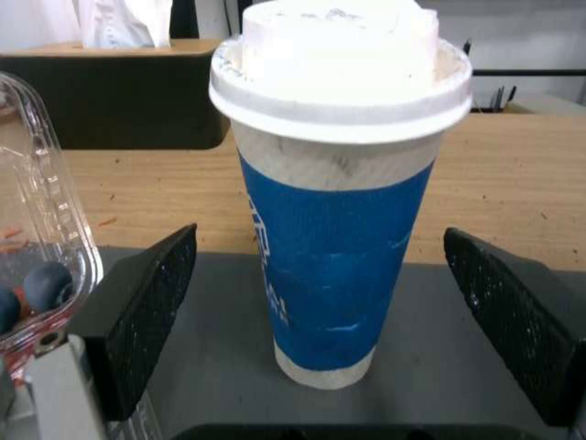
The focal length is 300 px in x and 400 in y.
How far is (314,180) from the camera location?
0.309 feet

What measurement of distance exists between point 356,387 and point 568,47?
286.2 cm

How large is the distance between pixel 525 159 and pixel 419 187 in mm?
298

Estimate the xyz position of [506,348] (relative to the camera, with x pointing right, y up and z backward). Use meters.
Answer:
(0.065, -0.029, -0.089)

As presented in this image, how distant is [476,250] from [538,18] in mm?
2676

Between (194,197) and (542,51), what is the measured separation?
2741mm

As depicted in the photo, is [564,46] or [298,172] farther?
[564,46]

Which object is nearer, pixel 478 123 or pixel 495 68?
pixel 478 123

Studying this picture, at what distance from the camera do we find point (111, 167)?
1.050ft

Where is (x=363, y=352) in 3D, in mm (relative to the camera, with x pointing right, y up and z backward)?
(35, -50, -147)

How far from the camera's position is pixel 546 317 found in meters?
0.075

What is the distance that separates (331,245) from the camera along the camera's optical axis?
10.6 centimetres

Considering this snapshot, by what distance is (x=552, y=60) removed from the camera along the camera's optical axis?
2106mm

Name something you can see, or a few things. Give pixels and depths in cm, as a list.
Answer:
- cup (332, 201): 9.7 cm

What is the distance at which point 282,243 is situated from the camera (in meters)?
0.113

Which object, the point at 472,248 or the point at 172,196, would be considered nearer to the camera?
the point at 472,248

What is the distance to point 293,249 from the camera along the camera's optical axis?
11.1 centimetres

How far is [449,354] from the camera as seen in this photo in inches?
6.70
